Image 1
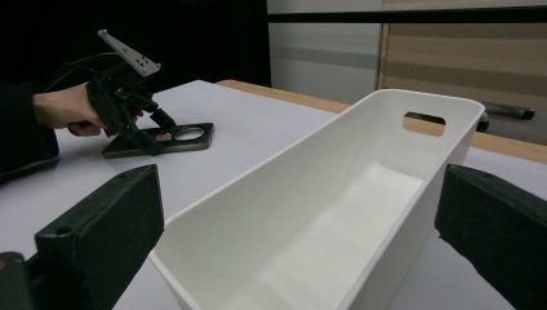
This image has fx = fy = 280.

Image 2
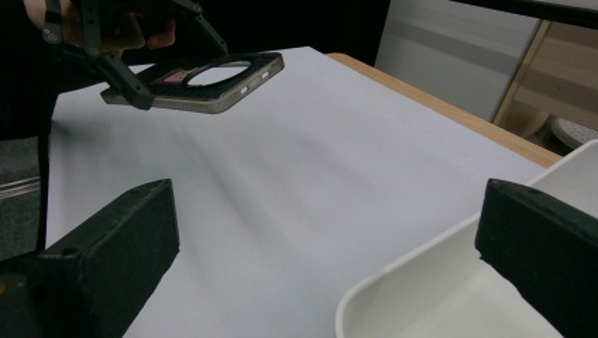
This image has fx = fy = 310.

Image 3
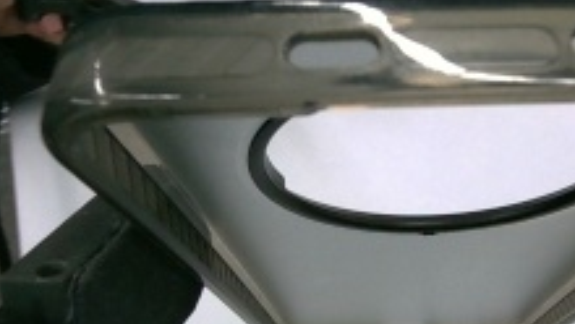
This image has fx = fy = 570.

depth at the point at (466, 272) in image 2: 22 cm.
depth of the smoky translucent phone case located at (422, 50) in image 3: 5 cm.
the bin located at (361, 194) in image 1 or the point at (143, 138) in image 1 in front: The bin located at (361, 194) in image 1.
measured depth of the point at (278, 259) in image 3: 9 cm.
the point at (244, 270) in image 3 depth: 10 cm.
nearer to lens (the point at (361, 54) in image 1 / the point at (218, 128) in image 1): The point at (218, 128) in image 1.
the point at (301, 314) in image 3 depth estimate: 13 cm.
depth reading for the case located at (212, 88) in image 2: 20 cm.
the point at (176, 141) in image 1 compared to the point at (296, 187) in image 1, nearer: The point at (296, 187) in image 1.
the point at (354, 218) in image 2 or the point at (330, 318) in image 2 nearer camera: The point at (330, 318) in image 2.
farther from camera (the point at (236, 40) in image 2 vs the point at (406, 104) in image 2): The point at (236, 40) in image 2.
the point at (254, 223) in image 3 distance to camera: 8 cm.
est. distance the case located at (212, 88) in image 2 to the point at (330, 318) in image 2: 17 cm.
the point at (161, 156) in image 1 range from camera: 41 cm.
